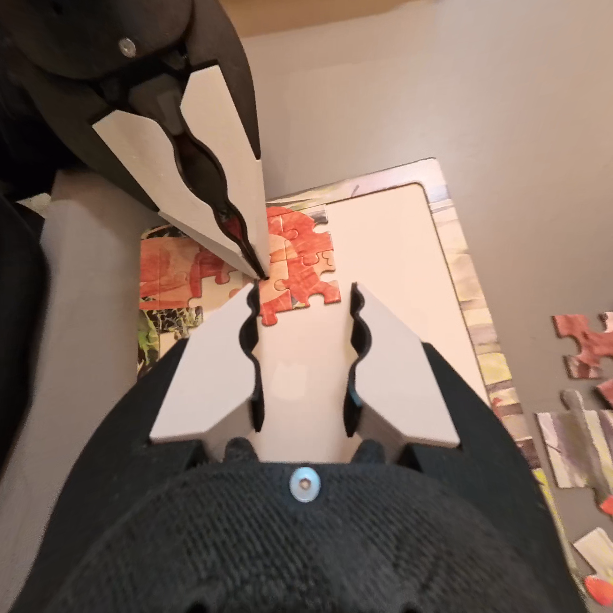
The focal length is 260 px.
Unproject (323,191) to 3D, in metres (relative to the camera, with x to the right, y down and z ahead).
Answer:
(0.012, -0.079, 0.177)

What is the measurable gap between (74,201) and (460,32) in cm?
33.2

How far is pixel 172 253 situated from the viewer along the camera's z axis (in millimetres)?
189

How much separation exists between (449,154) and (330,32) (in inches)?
6.02

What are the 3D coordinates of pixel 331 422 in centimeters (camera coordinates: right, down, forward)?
(1.4, 6.4, 14.1)

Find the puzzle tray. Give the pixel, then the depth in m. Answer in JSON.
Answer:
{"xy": [441, 212], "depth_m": 0.157}

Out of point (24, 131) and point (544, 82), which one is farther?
point (24, 131)

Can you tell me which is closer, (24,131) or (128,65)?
(128,65)

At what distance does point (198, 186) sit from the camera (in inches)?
7.80

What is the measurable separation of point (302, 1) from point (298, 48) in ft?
0.180

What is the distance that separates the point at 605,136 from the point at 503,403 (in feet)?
0.545

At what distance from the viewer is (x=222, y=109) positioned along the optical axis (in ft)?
0.400

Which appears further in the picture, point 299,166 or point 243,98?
point 299,166

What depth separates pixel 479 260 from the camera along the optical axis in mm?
146

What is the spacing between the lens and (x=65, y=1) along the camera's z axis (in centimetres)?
9.5

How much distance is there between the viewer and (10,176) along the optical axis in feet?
0.837

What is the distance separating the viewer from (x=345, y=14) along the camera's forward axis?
21.2 cm

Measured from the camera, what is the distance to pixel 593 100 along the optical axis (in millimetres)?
155
